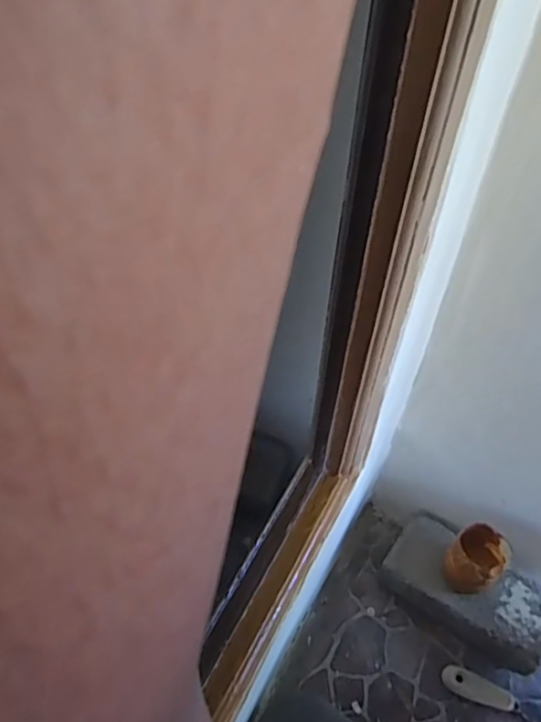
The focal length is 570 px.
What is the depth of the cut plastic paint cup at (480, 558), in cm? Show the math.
Opposite edges: (498, 532), (451, 589)
Physical span ≈ 9.4 cm
Span in the image = √((498 − 451)² + (589 − 532)²) = 74 px
Distance from the camera = focal length × physical span ÷ span in the image = 570 × 9.4 ÷ 74 = 72.4 cm
